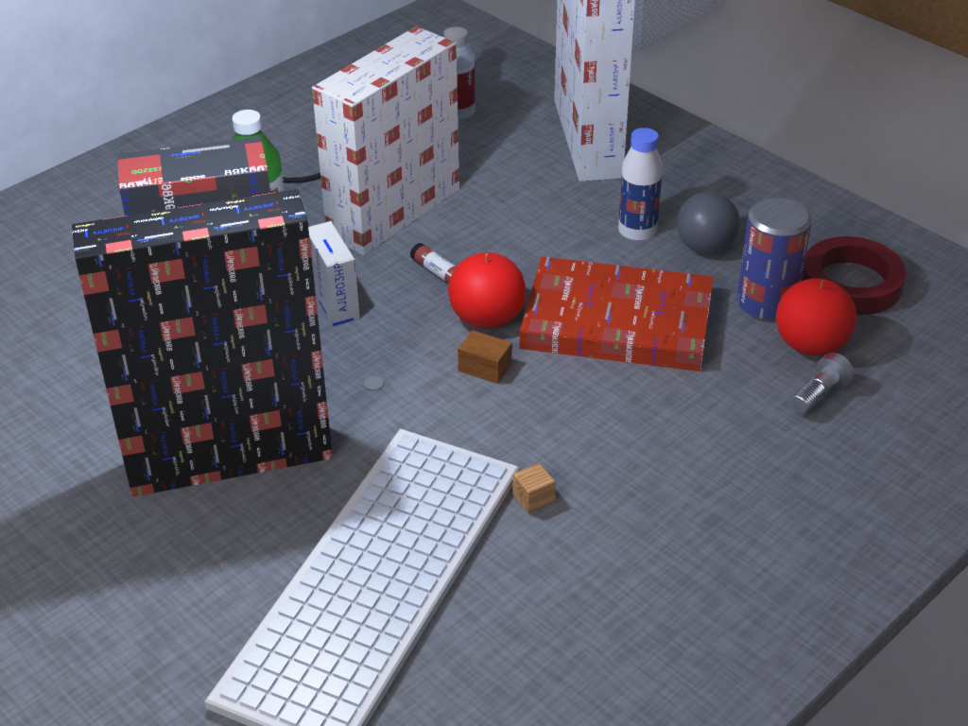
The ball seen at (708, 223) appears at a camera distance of 1.66 m.
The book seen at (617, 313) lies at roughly 1.59 m from the camera.
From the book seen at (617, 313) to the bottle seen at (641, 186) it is 0.17 m.
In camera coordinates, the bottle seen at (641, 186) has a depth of 1.68 m.
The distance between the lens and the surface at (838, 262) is 1.69 m.
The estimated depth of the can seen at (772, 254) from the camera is 1.55 m.
